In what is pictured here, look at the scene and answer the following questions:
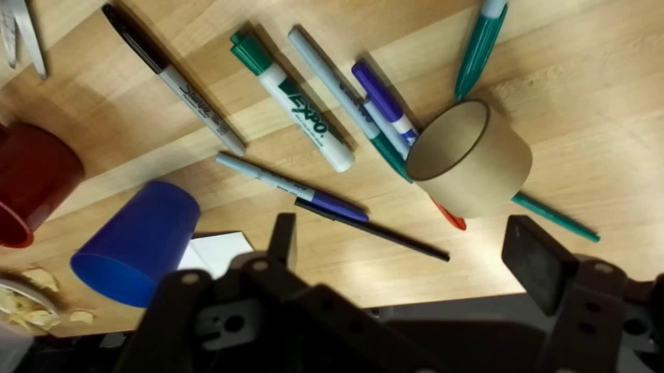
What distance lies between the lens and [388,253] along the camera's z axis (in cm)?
37.1

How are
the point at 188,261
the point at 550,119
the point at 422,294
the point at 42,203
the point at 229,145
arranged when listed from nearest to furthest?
the point at 550,119 < the point at 229,145 < the point at 42,203 < the point at 422,294 < the point at 188,261

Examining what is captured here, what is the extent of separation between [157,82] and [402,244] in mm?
245

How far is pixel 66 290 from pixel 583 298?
0.717 meters

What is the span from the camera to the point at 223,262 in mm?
445

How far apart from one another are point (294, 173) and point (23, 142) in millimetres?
242

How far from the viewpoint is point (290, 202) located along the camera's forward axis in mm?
355

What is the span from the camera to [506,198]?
0.217 meters

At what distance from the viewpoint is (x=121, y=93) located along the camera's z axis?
30.6cm

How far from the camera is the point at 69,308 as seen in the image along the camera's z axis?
2.148 feet

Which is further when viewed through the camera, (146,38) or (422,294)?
(422,294)

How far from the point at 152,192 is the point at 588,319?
0.355 metres

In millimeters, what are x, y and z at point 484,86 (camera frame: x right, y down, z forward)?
(96, -63, 241)

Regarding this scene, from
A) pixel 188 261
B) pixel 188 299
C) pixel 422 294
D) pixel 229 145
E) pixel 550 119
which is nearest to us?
pixel 188 299

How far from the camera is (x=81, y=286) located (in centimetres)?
58.4

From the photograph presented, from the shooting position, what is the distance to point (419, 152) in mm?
254

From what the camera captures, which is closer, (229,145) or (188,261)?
(229,145)

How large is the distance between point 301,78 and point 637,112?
0.696 feet

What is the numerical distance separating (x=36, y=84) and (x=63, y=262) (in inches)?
12.66

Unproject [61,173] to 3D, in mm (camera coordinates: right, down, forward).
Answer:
(-252, -12, 354)

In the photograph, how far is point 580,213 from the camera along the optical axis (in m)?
0.289

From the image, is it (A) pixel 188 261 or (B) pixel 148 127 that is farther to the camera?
(A) pixel 188 261

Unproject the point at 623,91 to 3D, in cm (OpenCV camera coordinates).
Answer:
(17.2, -5.6, 22.5)
